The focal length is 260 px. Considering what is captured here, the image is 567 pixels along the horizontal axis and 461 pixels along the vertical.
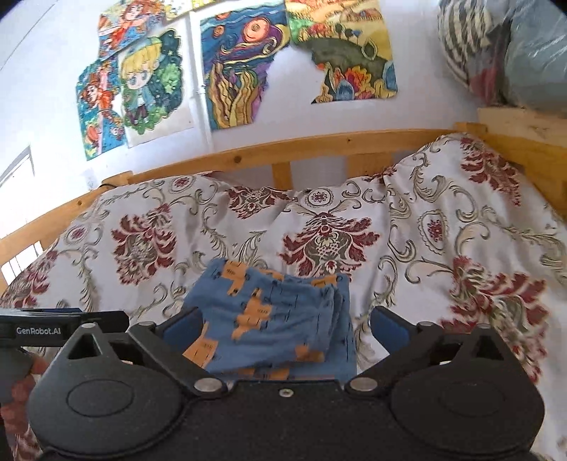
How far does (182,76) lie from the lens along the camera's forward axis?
2.077 ft

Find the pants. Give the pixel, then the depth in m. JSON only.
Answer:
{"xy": [276, 316], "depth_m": 0.310}

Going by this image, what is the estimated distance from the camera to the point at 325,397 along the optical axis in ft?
0.171

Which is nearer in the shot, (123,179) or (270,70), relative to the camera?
(270,70)

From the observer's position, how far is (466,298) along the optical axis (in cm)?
27.6

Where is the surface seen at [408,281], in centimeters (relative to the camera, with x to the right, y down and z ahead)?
(16.9, 5.1, 33.9)

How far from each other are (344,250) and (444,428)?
0.374 metres

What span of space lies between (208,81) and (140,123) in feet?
0.896

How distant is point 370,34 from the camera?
1.721 feet

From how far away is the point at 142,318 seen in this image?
368 mm

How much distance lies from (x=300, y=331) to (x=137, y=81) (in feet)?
2.908

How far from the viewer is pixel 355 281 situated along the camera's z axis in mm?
373

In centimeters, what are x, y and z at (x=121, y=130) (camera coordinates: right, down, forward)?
(-57.2, -39.2, 71.9)

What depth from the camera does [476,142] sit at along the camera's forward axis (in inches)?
17.06

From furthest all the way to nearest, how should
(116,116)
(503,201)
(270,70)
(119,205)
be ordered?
(116,116), (270,70), (119,205), (503,201)

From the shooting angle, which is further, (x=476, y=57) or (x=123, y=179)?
(x=123, y=179)

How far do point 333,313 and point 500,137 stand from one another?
574 millimetres

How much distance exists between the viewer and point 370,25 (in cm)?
51.1
